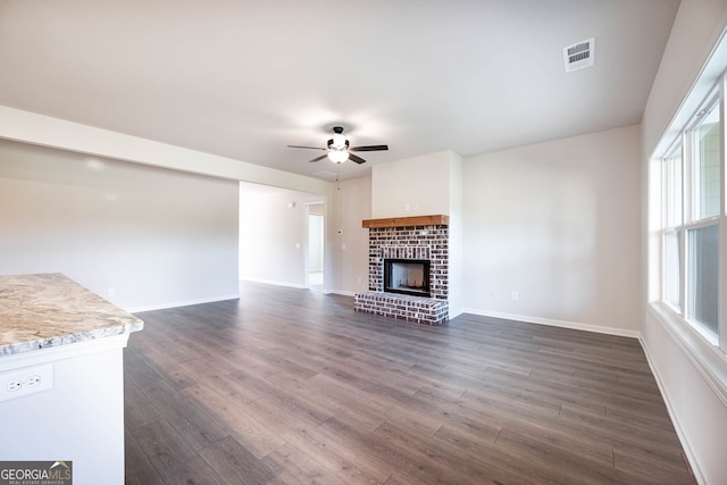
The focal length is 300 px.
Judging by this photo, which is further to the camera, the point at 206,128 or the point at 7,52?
the point at 206,128

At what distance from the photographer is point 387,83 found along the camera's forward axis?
9.05 feet

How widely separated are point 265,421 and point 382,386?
96 cm

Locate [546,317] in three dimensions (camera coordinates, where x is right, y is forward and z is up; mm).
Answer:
(2664, 4309, -1089)

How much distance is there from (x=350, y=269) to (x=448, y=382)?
4.46 metres

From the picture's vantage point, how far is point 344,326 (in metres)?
4.27

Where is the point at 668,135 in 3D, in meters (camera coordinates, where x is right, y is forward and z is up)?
(2.37, 2.31, 0.83)

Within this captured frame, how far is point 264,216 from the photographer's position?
885cm

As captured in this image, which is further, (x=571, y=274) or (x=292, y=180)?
(x=292, y=180)

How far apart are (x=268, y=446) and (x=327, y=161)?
14.9 feet

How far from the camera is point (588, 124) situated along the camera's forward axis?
3.69m

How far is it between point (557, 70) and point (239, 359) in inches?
158

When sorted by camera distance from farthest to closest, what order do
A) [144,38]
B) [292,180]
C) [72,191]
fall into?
[292,180] > [72,191] > [144,38]

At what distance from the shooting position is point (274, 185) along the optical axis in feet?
19.7

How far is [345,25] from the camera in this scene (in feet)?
6.70

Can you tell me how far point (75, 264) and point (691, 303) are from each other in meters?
7.05

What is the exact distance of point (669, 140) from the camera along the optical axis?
7.89 ft

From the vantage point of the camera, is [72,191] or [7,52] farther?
[72,191]

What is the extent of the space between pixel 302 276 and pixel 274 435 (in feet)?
19.8

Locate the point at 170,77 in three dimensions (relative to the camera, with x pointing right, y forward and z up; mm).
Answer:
(-1746, 2691, 1494)

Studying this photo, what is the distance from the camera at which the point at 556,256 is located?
4.23 meters

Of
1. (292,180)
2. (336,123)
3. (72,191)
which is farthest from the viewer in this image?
(292,180)

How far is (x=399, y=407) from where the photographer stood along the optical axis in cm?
220
